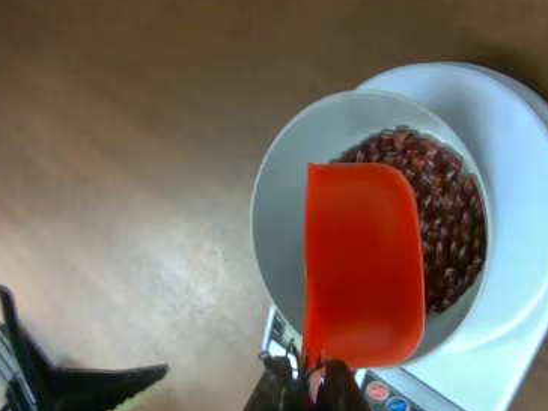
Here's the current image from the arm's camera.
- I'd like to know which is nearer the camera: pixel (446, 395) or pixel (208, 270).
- Pixel (446, 395).
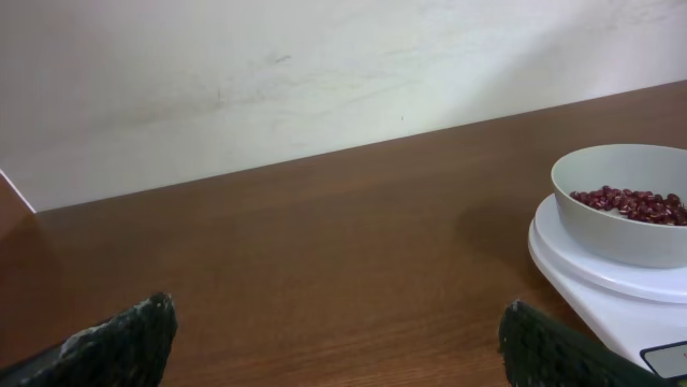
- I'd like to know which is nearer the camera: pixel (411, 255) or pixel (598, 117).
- Pixel (411, 255).
